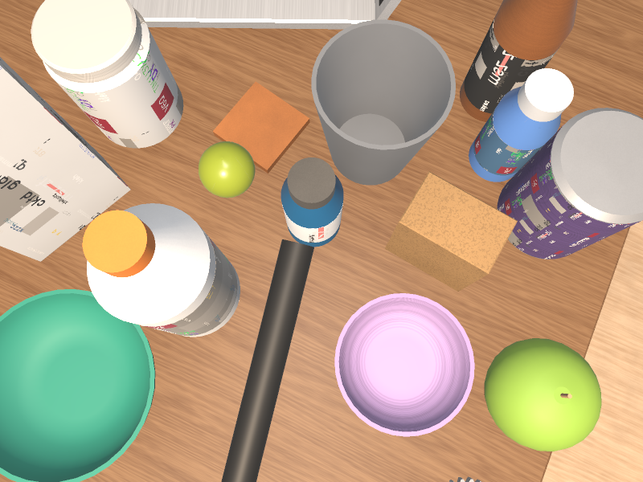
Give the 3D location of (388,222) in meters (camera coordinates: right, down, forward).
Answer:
(0.053, -0.015, 0.422)

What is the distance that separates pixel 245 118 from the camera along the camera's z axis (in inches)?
17.11

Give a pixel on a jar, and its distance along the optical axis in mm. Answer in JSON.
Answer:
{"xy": [109, 68], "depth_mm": 332}

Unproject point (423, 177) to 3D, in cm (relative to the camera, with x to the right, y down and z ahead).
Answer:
(8.2, -5.1, 43.1)

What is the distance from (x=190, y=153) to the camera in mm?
436

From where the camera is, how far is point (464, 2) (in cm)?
46.9

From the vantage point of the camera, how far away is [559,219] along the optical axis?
0.337 m

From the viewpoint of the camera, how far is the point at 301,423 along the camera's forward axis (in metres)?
0.387

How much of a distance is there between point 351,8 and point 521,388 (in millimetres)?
328

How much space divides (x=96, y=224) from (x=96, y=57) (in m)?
0.133

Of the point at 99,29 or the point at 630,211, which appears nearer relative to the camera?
the point at 630,211

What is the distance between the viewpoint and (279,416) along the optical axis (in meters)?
0.388

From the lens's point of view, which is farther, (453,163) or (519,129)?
(453,163)

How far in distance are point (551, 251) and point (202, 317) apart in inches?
9.84

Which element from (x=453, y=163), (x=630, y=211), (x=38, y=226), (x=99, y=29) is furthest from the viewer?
(x=453, y=163)

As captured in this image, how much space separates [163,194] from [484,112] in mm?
264

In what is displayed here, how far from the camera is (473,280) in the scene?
362 mm

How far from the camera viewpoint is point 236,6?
0.454m
